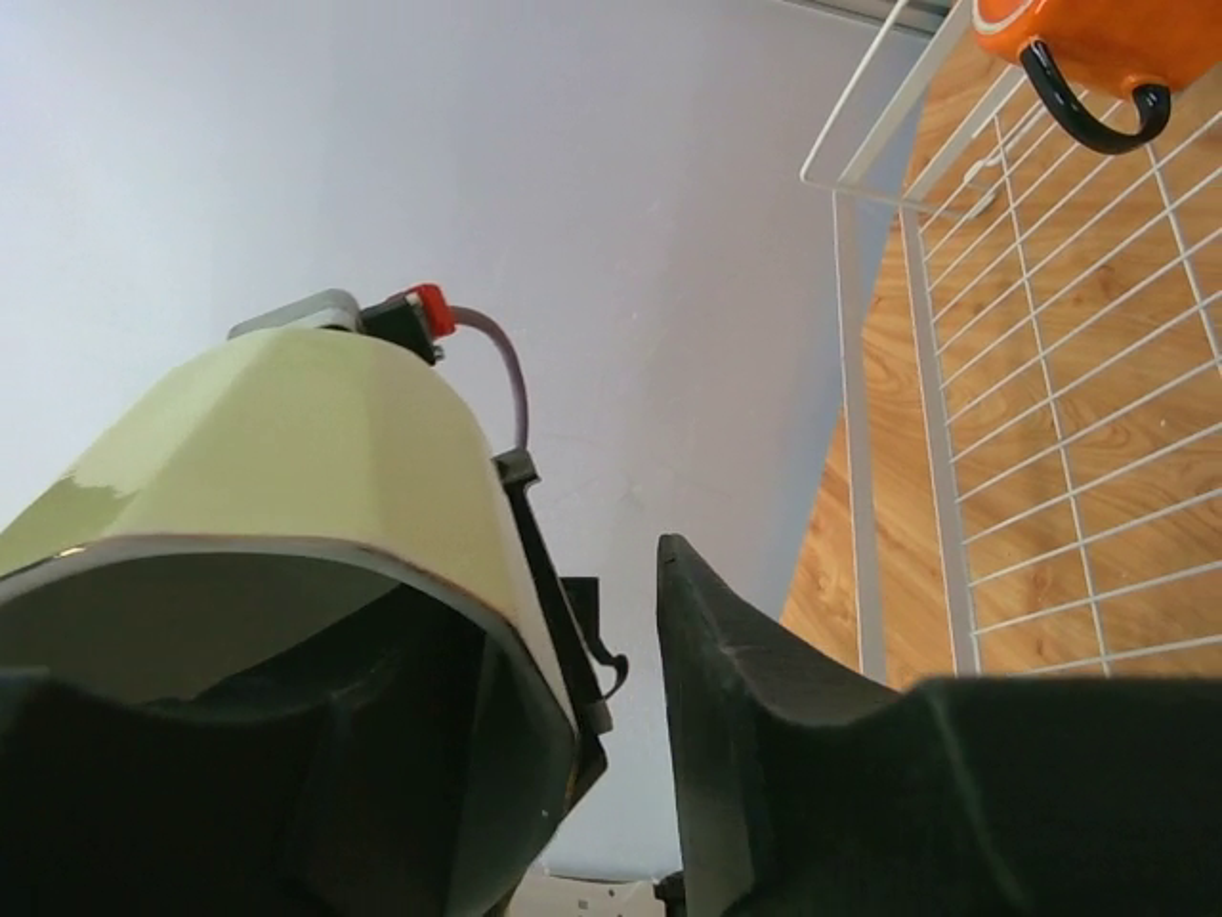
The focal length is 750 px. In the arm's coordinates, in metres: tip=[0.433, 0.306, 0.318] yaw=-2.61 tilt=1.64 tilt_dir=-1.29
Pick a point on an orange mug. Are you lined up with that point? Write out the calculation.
Orange mug: pixel (1131, 48)
Going straight down, the gripper lands: right of the image
Error right in the image ≈ 0.120 m, ignoring height (the point only appears left of the landing spot because of the viewpoint)
Error up in the image ≈ 0.243 m
Image right, in the arm's axes = (cos(yaw), sin(yaw)) = (cos(-2.61), sin(-2.61)) = (-0.862, -0.507)
Image up, in the arm's axes = (-sin(yaw), cos(yaw)) = (0.507, -0.862)
Move = error right · image right + error up · image up = 0.120 · (-0.862, -0.507) + 0.243 · (0.507, -0.862) = (0.020, -0.270) m
Target = tip + move = (0.433, 0.306) + (0.020, -0.270) = (0.453, 0.036) m
Length of the move = √(0.020² + (-0.270)²) = 0.271 m
Lined up (within 0.02 m)? 0.271 ≥ 0.02, so no
